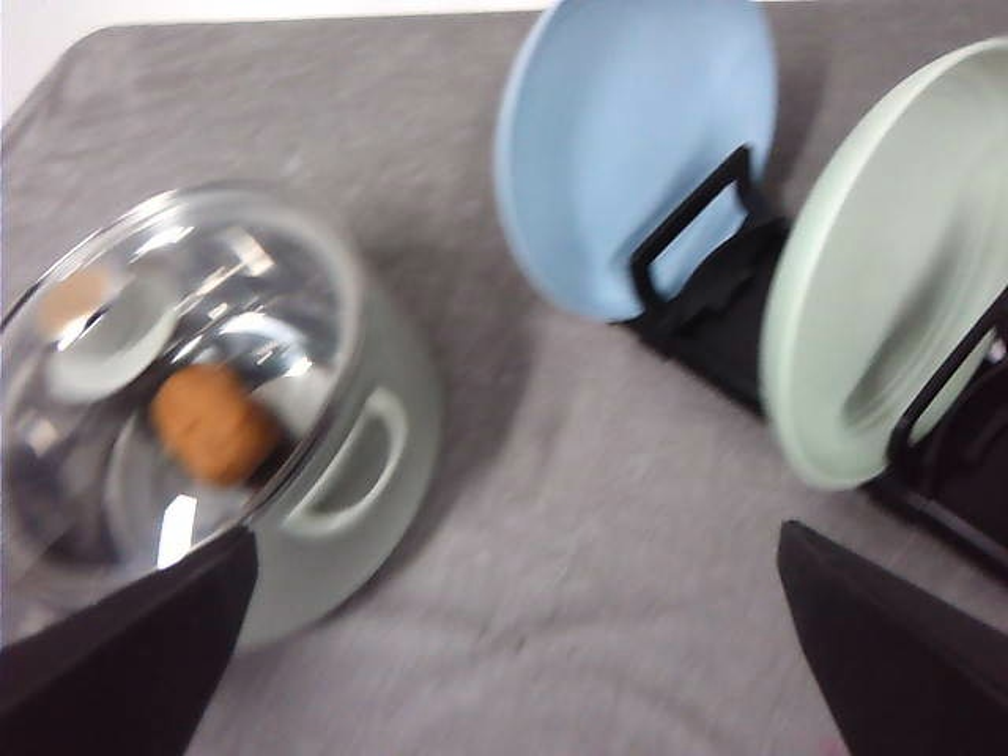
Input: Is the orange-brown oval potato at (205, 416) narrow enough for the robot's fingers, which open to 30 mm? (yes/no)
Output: No.
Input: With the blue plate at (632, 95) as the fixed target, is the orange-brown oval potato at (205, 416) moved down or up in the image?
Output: Up.
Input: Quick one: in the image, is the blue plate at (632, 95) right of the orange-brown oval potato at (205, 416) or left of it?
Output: Right.
